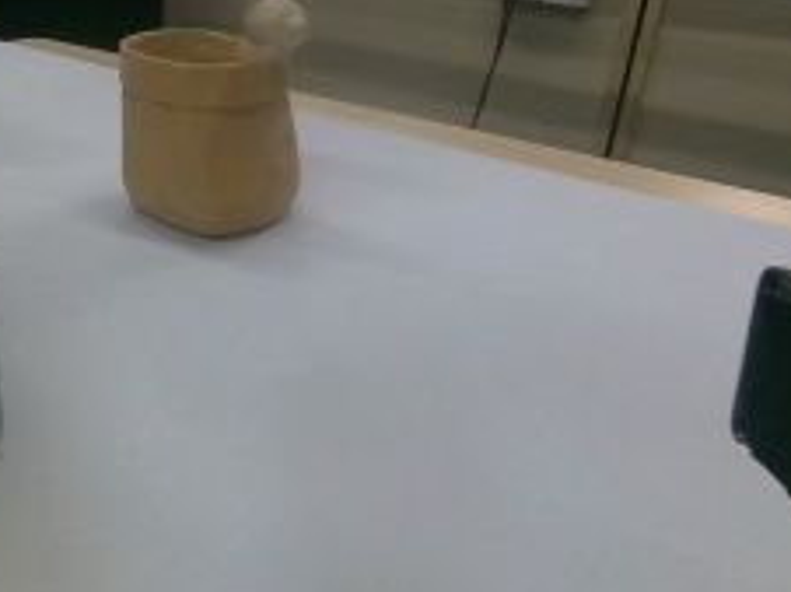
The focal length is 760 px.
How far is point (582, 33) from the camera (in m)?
1.400
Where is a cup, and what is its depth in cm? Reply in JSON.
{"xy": [211, 134], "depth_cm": 32.2}
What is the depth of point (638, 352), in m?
0.279
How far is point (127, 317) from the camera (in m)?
0.285
